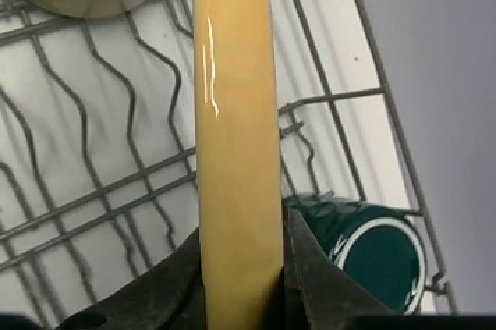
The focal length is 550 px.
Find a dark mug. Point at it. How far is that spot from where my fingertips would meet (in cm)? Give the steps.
Where the fingertips would meet: at (255, 219), depth ≈ 14.9 cm
Dark mug: at (368, 238), depth ≈ 31.9 cm
Ahead = object depth - fingertip depth = 31.9 - 14.9 = 17.0 cm
Right of the fingertips ≈ 5.9 cm
Down from the fingertips ≈ 3.2 cm
Distance = √(ahead² + right² + down²) = √(17.0² + 5.9² + 3.2²) = 18.3 cm
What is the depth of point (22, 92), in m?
0.310
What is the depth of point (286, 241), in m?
0.113
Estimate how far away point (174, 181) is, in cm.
35.2
